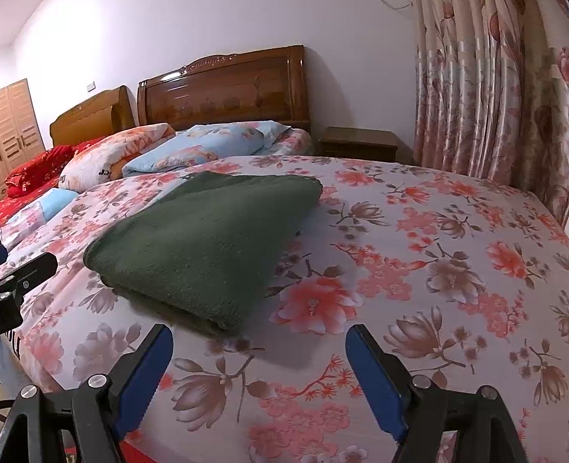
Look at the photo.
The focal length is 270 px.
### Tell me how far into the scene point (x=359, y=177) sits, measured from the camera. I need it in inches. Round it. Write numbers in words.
Nineteen inches

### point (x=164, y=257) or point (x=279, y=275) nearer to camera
Point (x=164, y=257)

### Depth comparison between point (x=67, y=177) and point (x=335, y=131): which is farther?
Point (x=335, y=131)

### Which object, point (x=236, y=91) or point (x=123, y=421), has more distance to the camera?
Point (x=236, y=91)

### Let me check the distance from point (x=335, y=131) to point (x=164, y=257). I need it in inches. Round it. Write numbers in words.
Sixty-six inches

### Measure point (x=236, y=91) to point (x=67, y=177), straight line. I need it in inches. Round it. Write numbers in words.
Fifty inches

